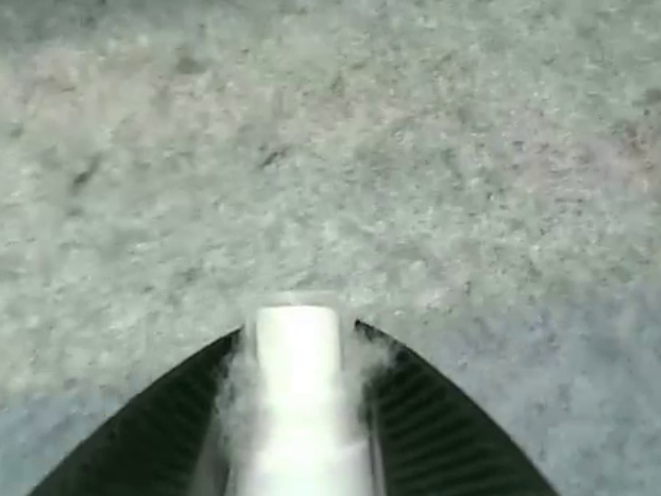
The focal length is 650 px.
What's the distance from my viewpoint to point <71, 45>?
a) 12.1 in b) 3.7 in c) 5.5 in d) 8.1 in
c) 5.5 in
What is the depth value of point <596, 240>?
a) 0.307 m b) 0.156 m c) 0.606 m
b) 0.156 m
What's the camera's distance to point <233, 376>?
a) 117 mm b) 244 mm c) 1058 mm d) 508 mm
a) 117 mm
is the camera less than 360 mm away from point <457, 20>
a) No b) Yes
b) Yes
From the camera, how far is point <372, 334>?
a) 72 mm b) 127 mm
b) 127 mm
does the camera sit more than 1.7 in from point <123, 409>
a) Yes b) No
a) Yes
